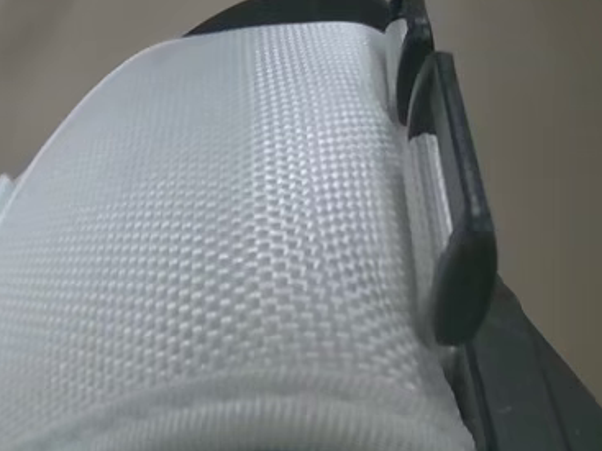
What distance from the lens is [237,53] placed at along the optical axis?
10.7 centimetres

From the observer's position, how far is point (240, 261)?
6.5 centimetres

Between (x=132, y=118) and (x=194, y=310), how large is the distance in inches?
2.03

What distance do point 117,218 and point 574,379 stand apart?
0.180 ft

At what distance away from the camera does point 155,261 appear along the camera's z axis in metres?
0.07

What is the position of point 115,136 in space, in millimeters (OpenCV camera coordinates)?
(-28, -13, 102)

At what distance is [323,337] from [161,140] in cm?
4.6

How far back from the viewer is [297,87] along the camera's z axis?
0.301 feet

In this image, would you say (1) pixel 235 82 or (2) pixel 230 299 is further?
(1) pixel 235 82

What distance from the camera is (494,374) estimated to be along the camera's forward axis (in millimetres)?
61

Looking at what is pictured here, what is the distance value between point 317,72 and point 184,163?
0.083ft

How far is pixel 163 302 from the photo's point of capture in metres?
0.06

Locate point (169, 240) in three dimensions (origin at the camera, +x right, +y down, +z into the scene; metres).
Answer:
(-0.014, 0.002, 0.071)

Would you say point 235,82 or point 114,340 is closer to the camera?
point 114,340

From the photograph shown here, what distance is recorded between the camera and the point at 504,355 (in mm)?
63

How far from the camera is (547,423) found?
57 millimetres

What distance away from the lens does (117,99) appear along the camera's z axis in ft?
0.38

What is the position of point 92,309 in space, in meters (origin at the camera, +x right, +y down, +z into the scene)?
(-0.022, 0.009, 0.070)

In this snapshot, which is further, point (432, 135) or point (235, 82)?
point (235, 82)

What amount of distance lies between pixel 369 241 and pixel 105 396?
29mm
